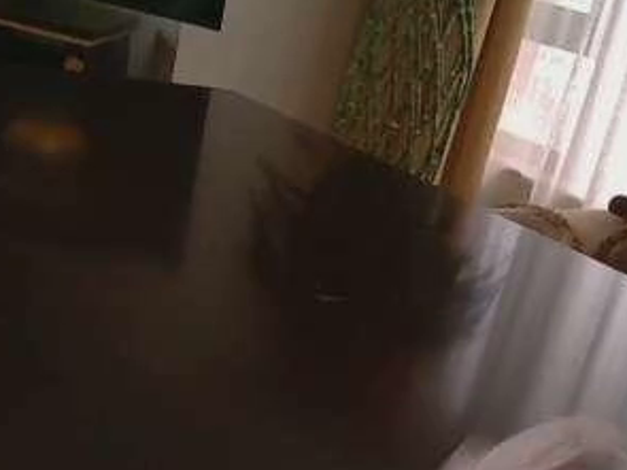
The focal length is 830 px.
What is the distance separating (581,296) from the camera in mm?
466

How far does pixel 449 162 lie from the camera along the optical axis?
107.70 inches

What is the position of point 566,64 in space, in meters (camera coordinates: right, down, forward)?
(0.791, -0.531, 2.577)

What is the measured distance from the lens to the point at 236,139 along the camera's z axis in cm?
64.9

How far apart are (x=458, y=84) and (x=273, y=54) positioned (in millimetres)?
860

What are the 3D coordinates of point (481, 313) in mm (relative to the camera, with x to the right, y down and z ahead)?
(85, 40, 412)

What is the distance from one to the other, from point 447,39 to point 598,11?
0.683 m

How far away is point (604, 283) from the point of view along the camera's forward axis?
0.495 metres

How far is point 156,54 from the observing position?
256.9 centimetres

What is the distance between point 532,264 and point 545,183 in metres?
2.209

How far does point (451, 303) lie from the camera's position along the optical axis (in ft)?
1.370

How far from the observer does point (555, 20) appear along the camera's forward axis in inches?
102.68

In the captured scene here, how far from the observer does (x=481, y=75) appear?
2.639 m

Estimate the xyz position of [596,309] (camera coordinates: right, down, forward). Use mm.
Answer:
(158, 41, 447)

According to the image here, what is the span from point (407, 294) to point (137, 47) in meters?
2.232

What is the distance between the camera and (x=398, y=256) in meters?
0.471
